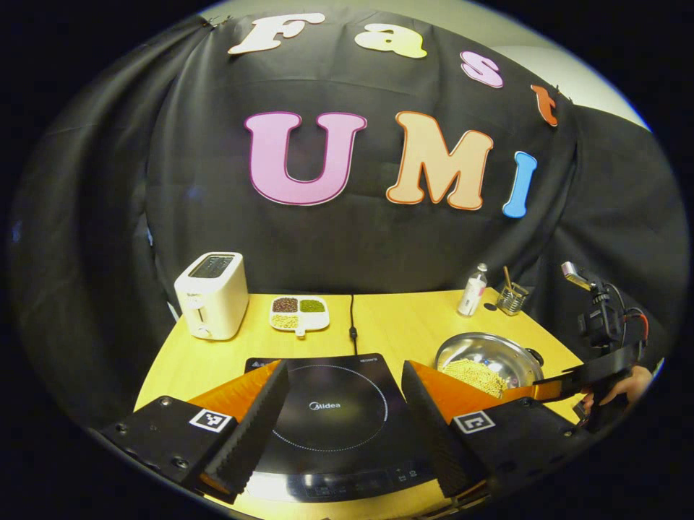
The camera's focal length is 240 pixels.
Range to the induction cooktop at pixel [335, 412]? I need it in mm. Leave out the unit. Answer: 281
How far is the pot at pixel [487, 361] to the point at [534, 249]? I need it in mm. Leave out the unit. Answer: 695
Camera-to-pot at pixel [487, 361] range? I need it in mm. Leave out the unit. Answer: 395
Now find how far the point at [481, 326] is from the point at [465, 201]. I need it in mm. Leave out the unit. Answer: 427
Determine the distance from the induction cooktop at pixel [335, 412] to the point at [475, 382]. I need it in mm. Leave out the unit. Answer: 281
